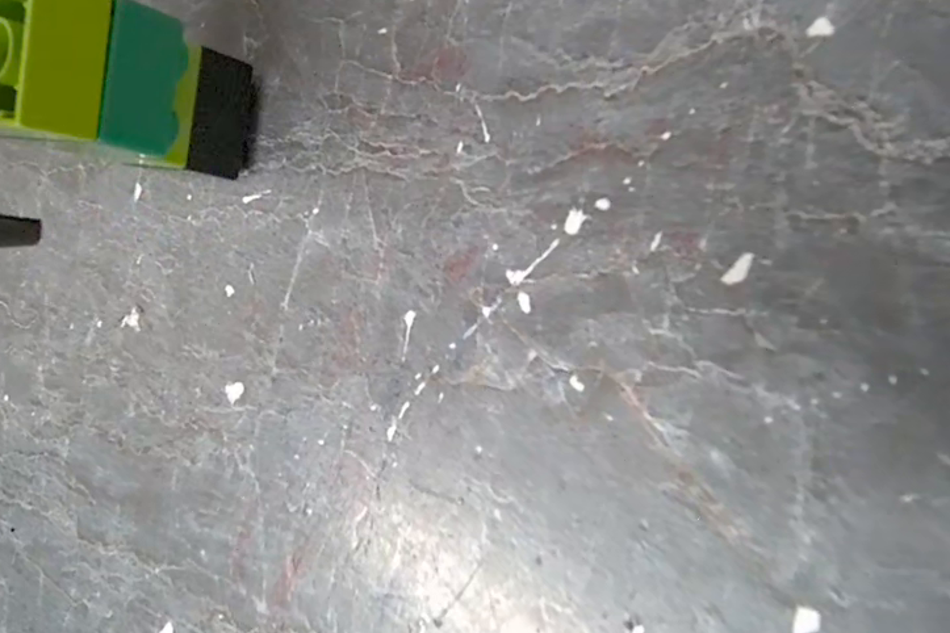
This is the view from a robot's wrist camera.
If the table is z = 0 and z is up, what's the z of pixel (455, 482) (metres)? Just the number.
0.000
